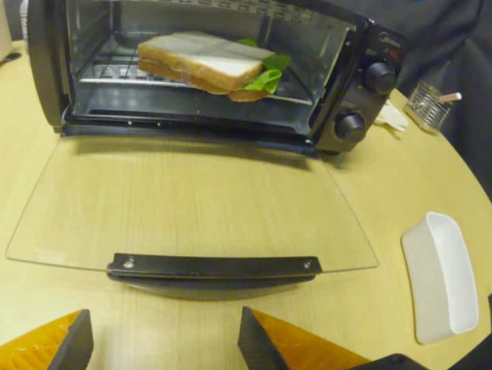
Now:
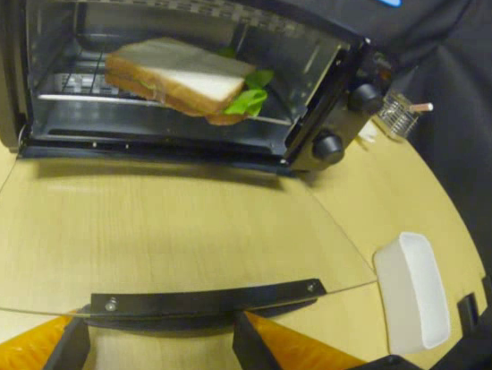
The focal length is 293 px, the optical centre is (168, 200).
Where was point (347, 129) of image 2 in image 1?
[366, 108]
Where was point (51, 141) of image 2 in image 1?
[91, 119]
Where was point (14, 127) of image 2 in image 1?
[59, 108]
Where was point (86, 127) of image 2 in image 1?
[123, 108]
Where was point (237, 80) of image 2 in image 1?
[255, 62]
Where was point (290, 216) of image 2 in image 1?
[314, 194]
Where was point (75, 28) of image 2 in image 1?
[112, 26]
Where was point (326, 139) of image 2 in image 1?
[347, 117]
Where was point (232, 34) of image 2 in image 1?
[258, 28]
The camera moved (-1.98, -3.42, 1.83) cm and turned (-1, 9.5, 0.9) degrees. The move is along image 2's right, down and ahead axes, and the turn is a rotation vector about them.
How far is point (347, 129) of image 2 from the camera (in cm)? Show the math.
In image 1: (366, 108)
Lens distortion: too large to triangulate
Depth ≈ 25.7 cm
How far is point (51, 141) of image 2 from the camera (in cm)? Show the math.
In image 1: (91, 119)
Lens distortion: too large to triangulate
Depth ≈ 23.5 cm
